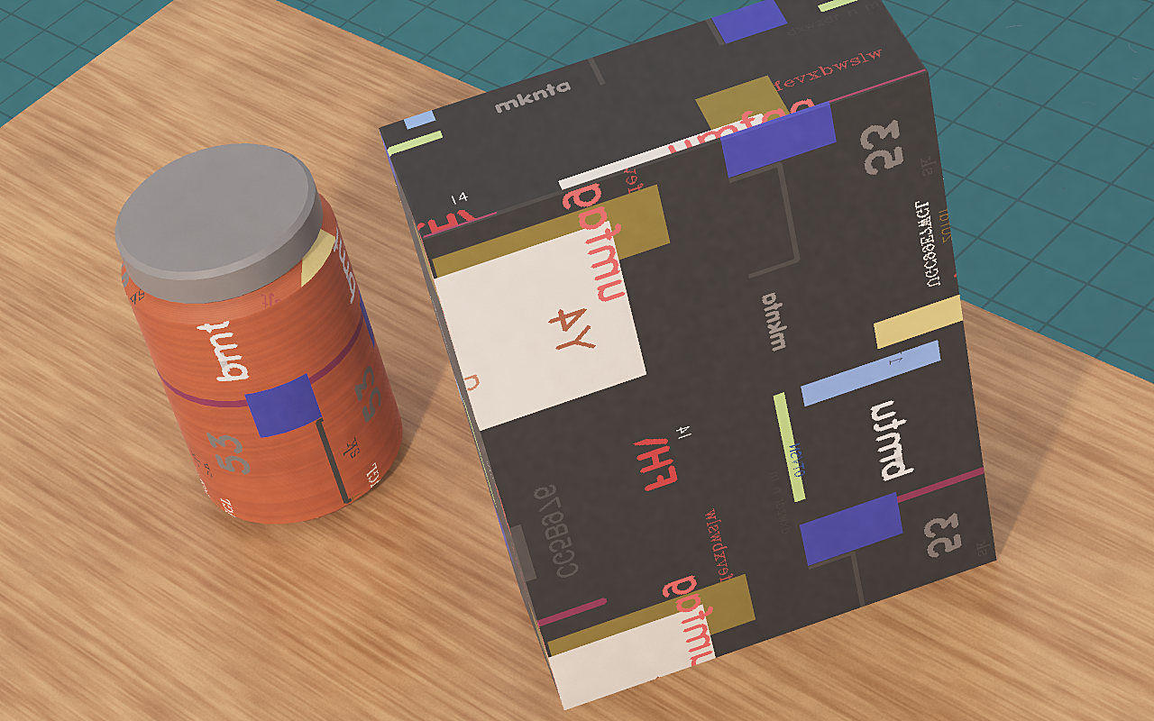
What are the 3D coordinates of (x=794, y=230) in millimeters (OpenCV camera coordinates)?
(67, -40, 890)

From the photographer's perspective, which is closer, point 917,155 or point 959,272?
point 917,155

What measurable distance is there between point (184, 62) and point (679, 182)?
509 mm

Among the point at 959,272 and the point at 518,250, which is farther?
the point at 959,272

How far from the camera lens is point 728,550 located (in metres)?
0.970

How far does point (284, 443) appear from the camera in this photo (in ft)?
3.464

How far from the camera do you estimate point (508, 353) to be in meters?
0.890

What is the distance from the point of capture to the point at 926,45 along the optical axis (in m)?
2.686

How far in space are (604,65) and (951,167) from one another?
1.689 meters

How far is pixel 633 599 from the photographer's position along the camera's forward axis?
97.3 cm

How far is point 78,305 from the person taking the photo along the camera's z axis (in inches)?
47.66

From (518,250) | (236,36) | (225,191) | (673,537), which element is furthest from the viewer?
(236,36)

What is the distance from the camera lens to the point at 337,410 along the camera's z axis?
3.471 feet

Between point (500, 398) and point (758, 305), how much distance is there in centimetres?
8.5

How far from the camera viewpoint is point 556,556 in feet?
3.117

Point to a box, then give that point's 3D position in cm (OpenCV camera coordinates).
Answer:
[705,333], at (4.0, -0.8, 90.7)

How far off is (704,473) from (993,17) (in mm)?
1820

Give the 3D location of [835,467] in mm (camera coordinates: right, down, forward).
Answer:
(85, 35, 959)
